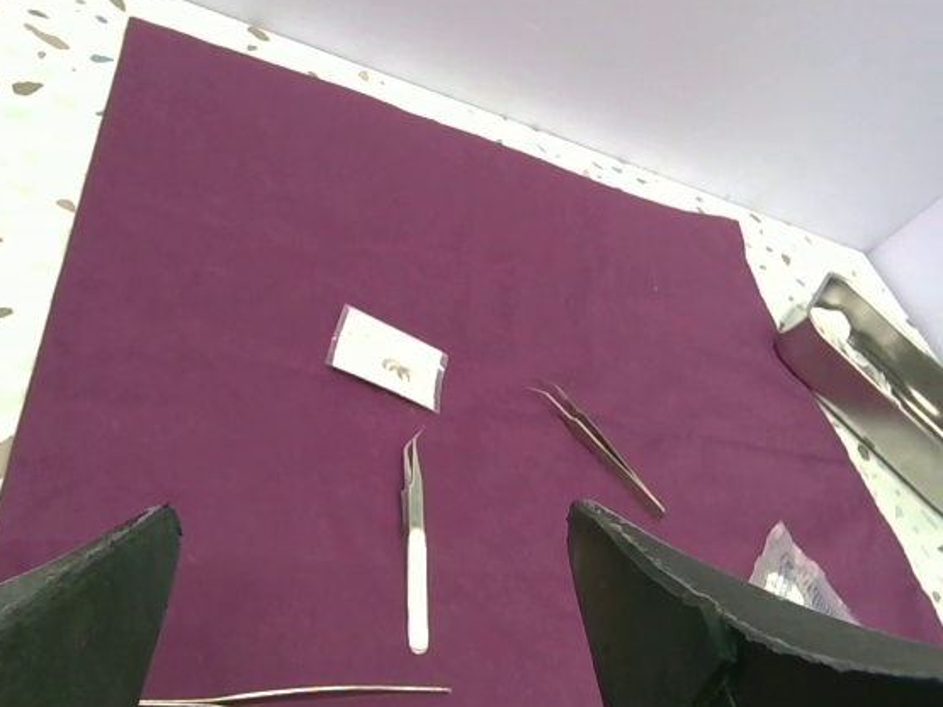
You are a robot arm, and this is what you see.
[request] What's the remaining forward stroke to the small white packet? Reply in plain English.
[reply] Ignoring sideways offset, the small white packet is ahead of the fingertips along the tool axis by 0.205 metres.
